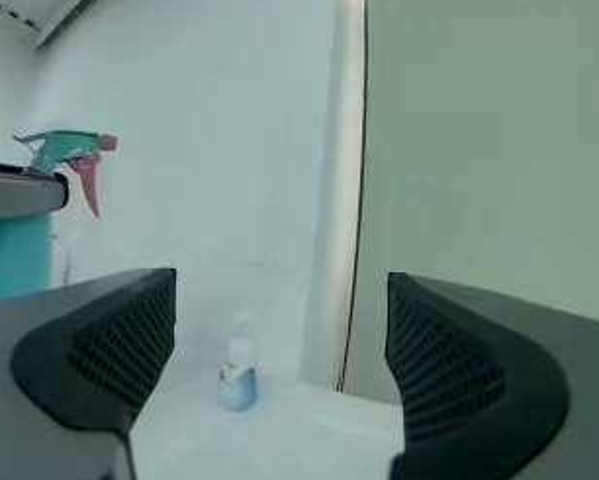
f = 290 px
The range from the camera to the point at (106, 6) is 1364 mm.
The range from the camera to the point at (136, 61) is 971 mm.
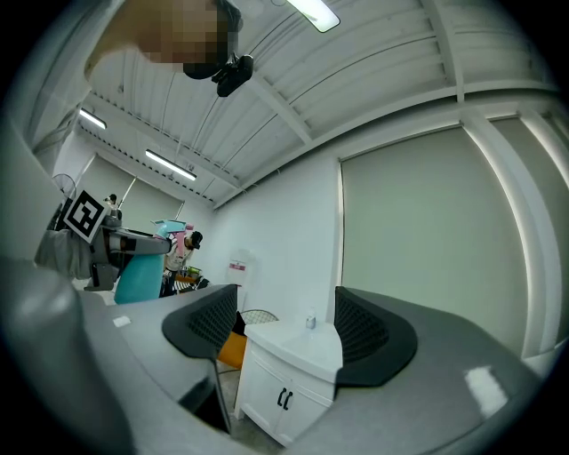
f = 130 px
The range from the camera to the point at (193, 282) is 2600 mm.
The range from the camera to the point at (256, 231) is 1909 mm.
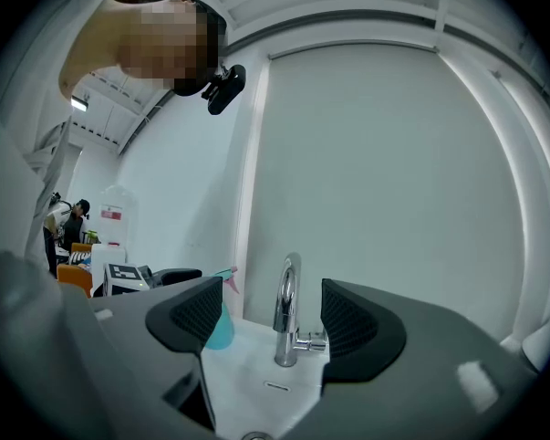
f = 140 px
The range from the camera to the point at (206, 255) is 414 mm.
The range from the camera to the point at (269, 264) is 474 mm.
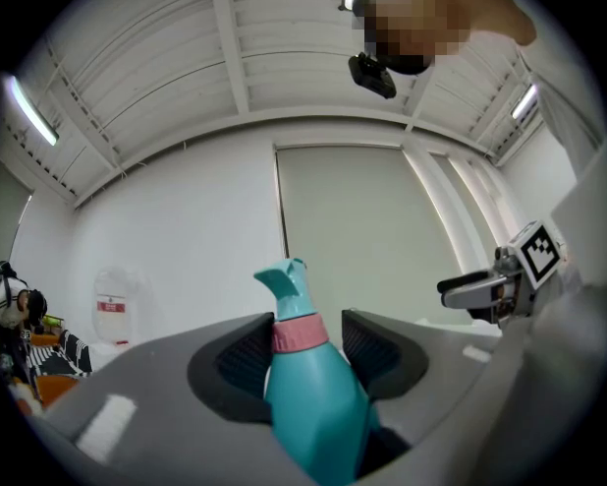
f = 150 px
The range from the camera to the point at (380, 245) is 971 mm.
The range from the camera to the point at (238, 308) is 666 mm.
